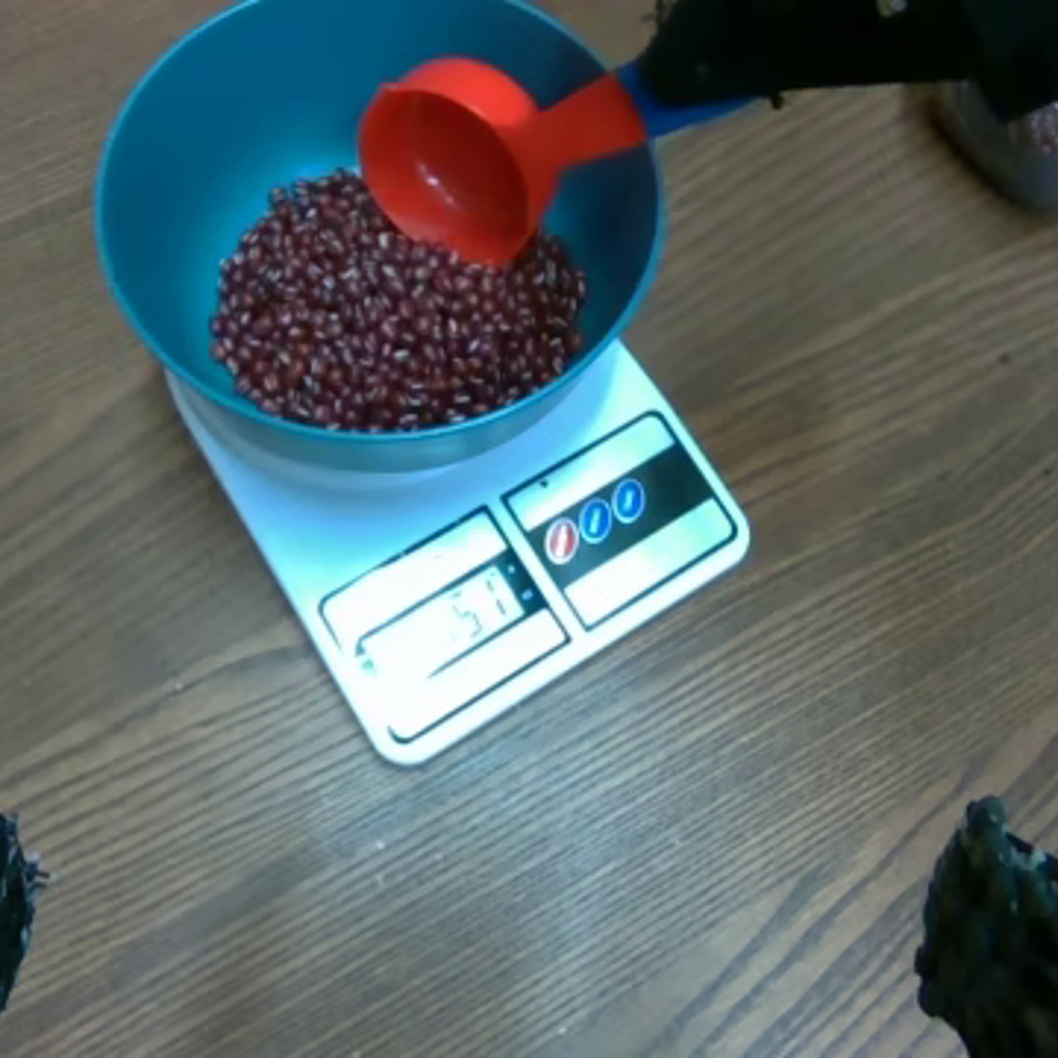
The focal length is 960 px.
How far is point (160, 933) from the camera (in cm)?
30.1
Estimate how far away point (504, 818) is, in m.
0.318
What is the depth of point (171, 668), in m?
0.331
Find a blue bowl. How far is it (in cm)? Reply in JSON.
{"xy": [239, 119], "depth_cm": 32.4}
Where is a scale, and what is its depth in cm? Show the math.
Pixel: (468, 571)
Endpoints: (276, 580), (642, 367)
Span in the image = √((642 − 276)² + (580 − 367)²) = 423 px
Real span ≈ 15.3 cm
Distance from the camera = focal length × real span ÷ span in the image = 960 × 15.3 ÷ 423 = 34.7 cm
